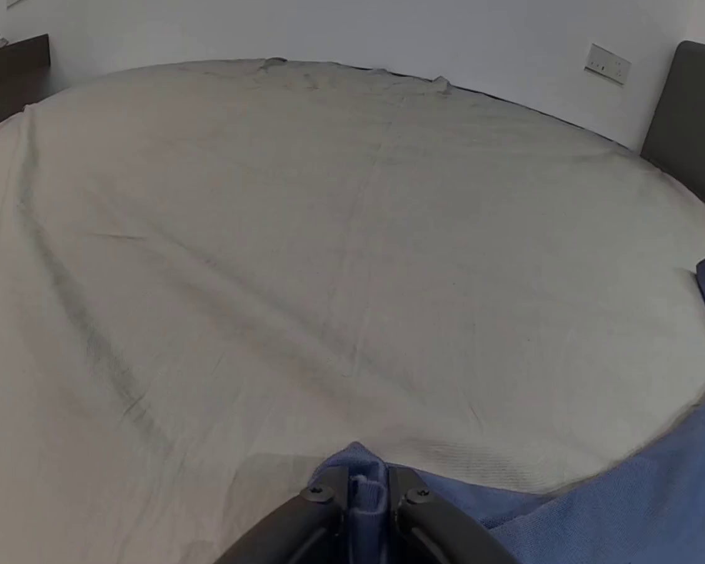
What's the length of the vector from the surface at <501, 285> to the surface at <238, 472>?
a) 6.6 inches
b) 13.2 inches

a)

What's the length of the vector from the surface at <105, 163> to the surface at <314, 418>?
a) 12.9 inches
b) 6.1 inches
c) 2.8 inches

a)

What's the length of the vector from the surface at <648, 280> to the surface at <428, 306>?
a) 2.7 inches
b) 4.9 inches
c) 8.8 inches

c)

Which is nearer in depth, the surface at <607, 250> or the surface at <238, 472>?
a) the surface at <238, 472>
b) the surface at <607, 250>

a)

Out of the surface at <648, 280> and the surface at <501, 285>, which one is the farther away?
a) the surface at <648, 280>
b) the surface at <501, 285>

a)

